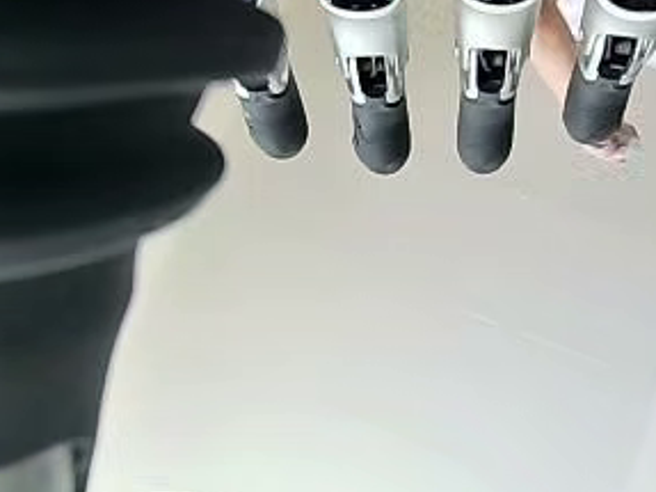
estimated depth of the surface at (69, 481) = 3.0 in
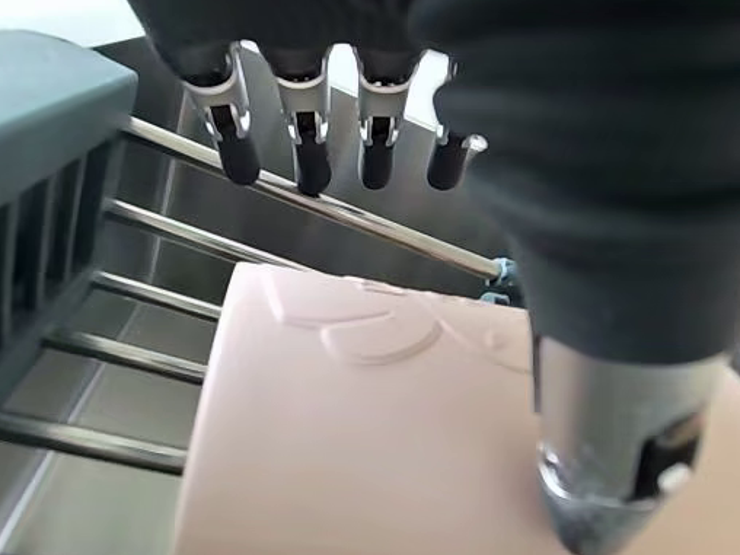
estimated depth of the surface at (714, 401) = 4.0 in
